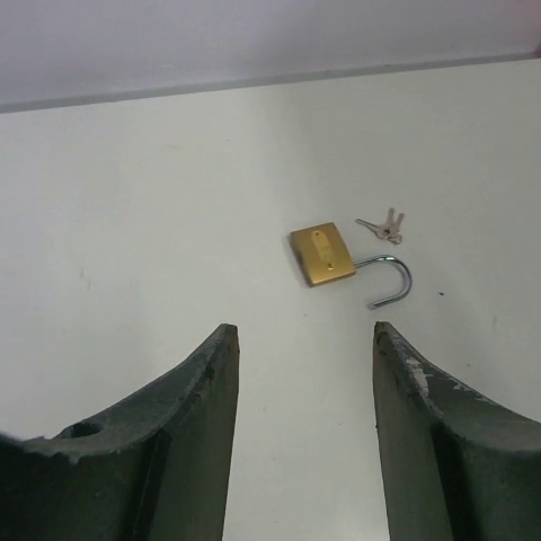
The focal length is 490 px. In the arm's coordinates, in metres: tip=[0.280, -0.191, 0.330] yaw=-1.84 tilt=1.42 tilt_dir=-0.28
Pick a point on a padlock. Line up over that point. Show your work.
Padlock: at (320, 250)
Spot straight below the gripper: (264, 480)
Gap right in the picture ≈ 0.048 m
Gap up in the picture ≈ 0.228 m
Picture right, in the arm's axes = (cos(yaw), sin(yaw)) = (cos(-1.84), sin(-1.84)) = (-0.266, -0.964)
Picture up, in the arm's axes = (-sin(yaw), cos(yaw)) = (0.964, -0.266)
Move = gap right × picture right + gap up × picture up = 0.048 × (-0.266, -0.964) + 0.228 × (0.964, -0.266) = (0.207, -0.107) m
Goal = tip + move = (0.280, -0.191) + (0.207, -0.107) = (0.487, -0.298) m
Distance to move = √(0.207² + (-0.107)²) = 0.233 m
Lined up already (within 0.02 m)? 0.233 ≥ 0.02, so no
